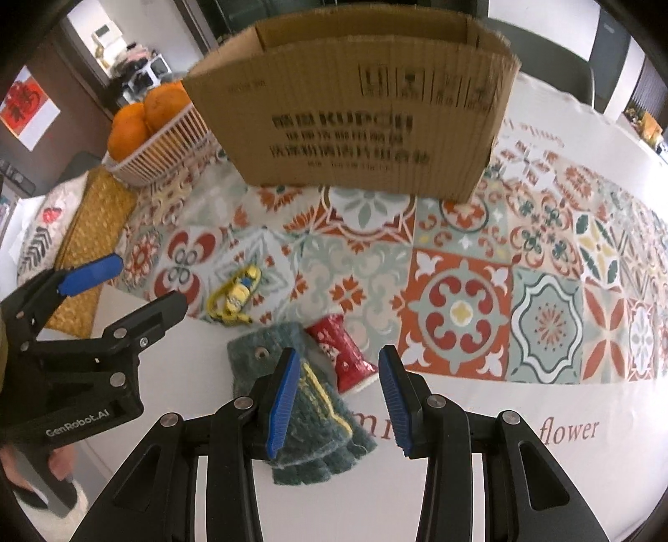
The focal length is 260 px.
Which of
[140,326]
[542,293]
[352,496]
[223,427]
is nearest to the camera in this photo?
[223,427]

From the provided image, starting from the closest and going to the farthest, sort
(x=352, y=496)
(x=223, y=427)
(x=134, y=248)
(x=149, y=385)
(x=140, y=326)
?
(x=223, y=427), (x=140, y=326), (x=352, y=496), (x=149, y=385), (x=134, y=248)

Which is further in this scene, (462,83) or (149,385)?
(149,385)

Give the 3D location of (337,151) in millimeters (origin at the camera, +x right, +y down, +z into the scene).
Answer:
(-1, -109, 187)

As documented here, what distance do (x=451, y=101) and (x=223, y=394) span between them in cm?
27.9

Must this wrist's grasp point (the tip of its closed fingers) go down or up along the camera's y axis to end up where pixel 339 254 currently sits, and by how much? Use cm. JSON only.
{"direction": "up", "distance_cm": 6.5}

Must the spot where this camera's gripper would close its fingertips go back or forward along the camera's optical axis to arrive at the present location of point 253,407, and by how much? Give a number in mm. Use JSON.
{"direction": "back", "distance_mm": 54}

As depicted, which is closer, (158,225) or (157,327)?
(157,327)

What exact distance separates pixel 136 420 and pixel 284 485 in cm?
19.3

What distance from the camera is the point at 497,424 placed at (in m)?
0.064

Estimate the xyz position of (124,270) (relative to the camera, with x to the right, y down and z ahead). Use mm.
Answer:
(-299, -23, 268)

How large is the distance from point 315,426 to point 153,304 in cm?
12.1

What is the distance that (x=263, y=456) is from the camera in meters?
0.064

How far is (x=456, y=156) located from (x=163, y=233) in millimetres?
331

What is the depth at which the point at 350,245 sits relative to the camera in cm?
21.9

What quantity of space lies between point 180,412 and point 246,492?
0.700 ft

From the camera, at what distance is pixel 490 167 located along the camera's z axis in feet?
0.733

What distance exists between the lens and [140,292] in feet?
0.816

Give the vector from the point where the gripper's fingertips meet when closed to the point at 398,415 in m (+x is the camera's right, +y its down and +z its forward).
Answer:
(0.020, 0.008, -0.049)

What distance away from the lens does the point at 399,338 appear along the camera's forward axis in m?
0.188

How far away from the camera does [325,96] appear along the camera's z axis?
134mm

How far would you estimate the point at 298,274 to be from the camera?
21.8cm

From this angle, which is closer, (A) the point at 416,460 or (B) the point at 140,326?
(B) the point at 140,326

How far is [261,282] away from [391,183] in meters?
0.145

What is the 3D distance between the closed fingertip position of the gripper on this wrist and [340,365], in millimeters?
46

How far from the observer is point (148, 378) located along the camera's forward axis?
0.212m

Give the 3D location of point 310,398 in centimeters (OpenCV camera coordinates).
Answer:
(-1.8, 7.3, 15.6)
